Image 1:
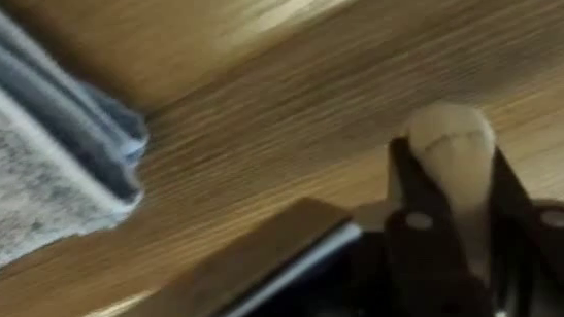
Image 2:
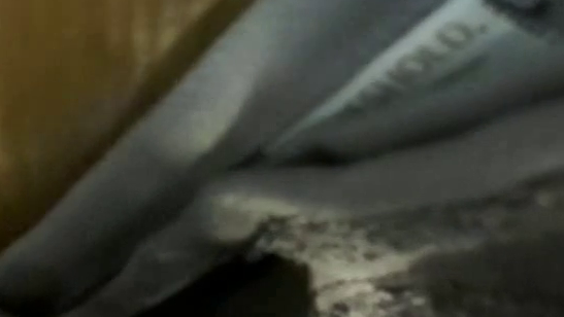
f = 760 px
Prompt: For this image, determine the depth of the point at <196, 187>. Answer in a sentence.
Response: The camera is 10.8 cm from the point at <196, 187>.

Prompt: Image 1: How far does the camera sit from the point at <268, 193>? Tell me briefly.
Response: 26.8 cm or so.

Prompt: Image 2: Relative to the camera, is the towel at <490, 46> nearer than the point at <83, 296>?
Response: Yes.

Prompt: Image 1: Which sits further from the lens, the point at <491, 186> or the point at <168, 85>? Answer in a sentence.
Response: The point at <168, 85> is deeper.

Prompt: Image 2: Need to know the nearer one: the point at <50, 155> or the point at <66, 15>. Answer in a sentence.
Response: It looks like the point at <66, 15> is nearer.

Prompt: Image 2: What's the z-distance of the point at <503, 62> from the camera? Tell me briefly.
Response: Roughly 8.7 cm from the viewpoint.

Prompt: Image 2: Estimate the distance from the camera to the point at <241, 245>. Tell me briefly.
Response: Maybe 11.1 cm.

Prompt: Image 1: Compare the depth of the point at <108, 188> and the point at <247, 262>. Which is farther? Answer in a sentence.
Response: It would be the point at <108, 188>.

